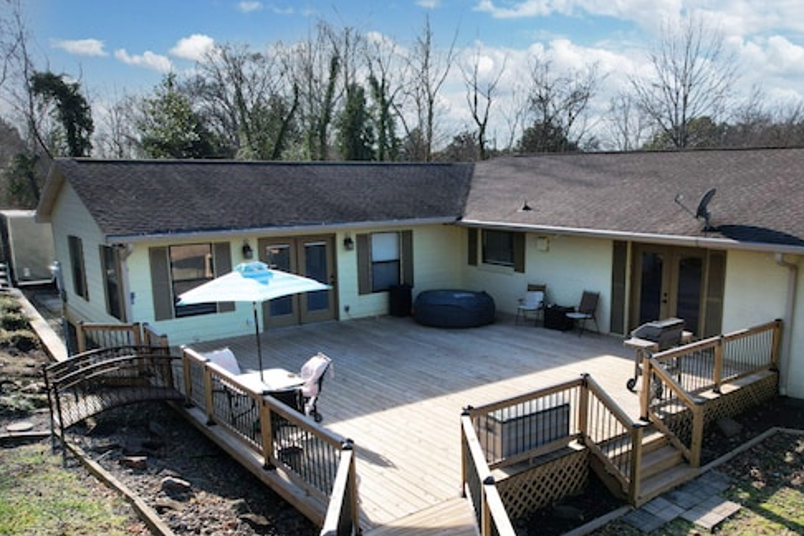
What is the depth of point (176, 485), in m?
7.410
